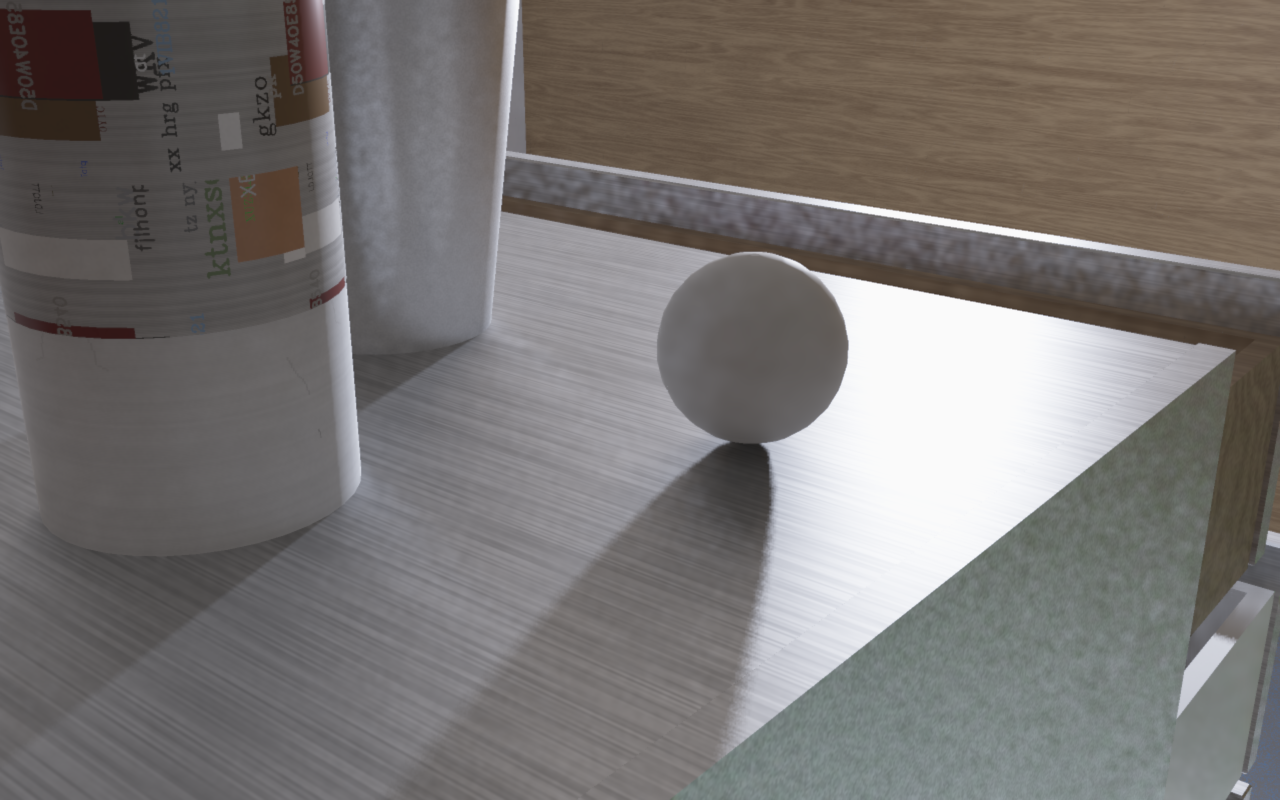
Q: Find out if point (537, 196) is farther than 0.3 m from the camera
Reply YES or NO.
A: YES
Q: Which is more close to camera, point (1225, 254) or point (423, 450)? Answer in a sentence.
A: Weighing point (1225, 254) against point (423, 450) for camera distance, the nearer is point (423, 450).
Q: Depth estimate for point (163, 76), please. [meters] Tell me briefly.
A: The camera's distance to point (163, 76) comes out to 0.211 m.
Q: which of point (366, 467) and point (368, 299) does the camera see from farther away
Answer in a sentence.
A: Seen from the camera, of point (366, 467) and point (368, 299) the further one is point (368, 299).
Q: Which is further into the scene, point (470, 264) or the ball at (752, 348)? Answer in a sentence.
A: Between point (470, 264) and the ball at (752, 348), the object deeper in the scene is point (470, 264).
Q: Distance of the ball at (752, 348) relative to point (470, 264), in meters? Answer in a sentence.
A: The direct distance between point (470, 264) and the ball at (752, 348) works out to 0.107 m.
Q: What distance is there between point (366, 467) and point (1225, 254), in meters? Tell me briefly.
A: The Euclidean distance from point (366, 467) to point (1225, 254) measures 3.064 m.
